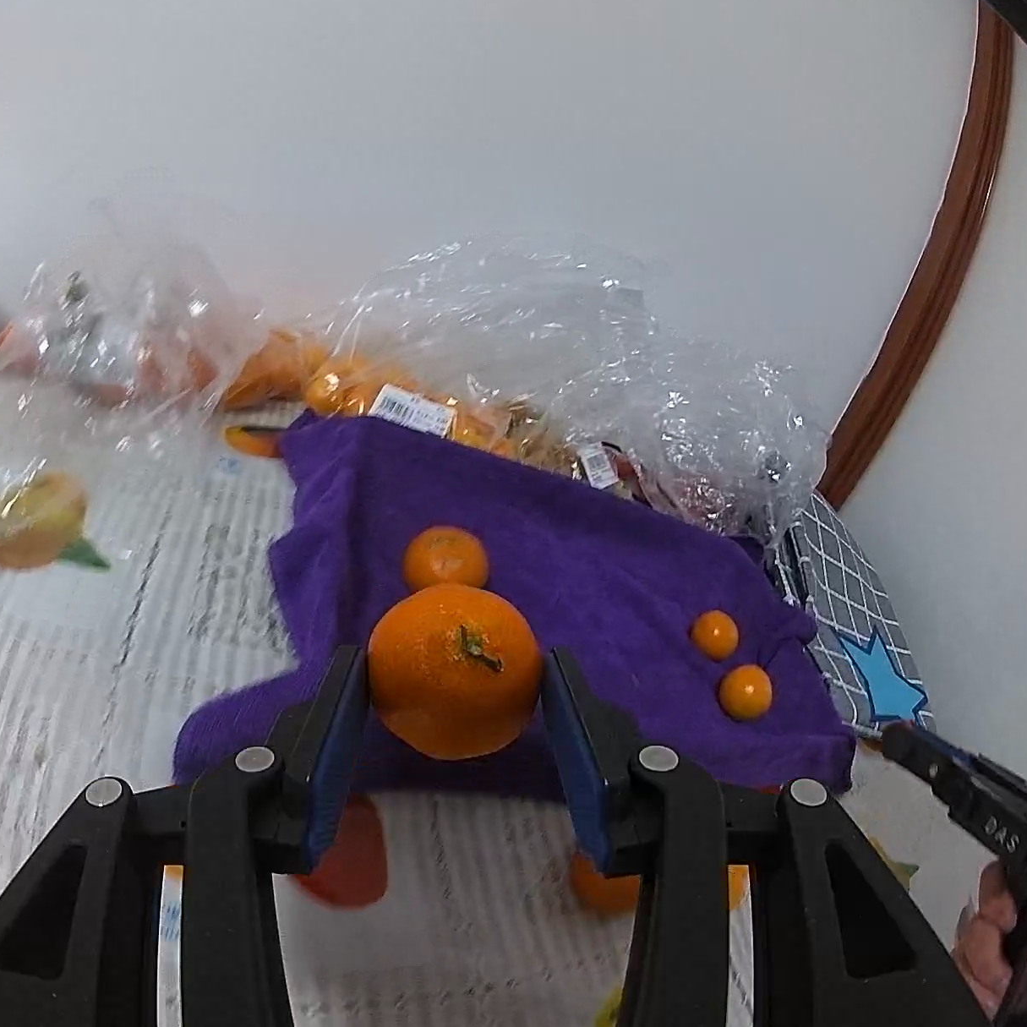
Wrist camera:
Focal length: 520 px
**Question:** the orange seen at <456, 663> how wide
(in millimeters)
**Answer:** Something like 38 mm.

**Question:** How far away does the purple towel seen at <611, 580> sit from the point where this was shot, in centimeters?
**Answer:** Close to 34.1 cm.

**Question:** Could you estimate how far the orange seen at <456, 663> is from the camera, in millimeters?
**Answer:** That's 103 mm.

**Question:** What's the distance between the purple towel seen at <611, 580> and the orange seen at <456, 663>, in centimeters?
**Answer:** Around 26.1 cm.

